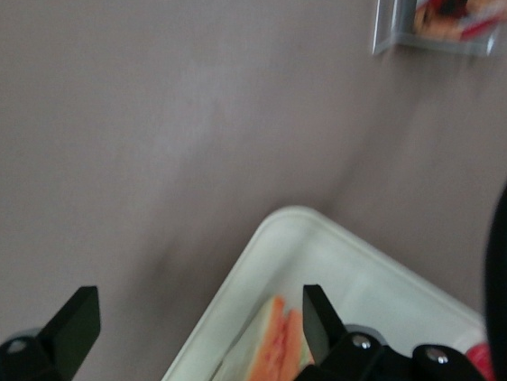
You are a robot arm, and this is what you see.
I want to know the distance between the gripper fingertips and the sandwich seen at [281, 349].
14.5 cm

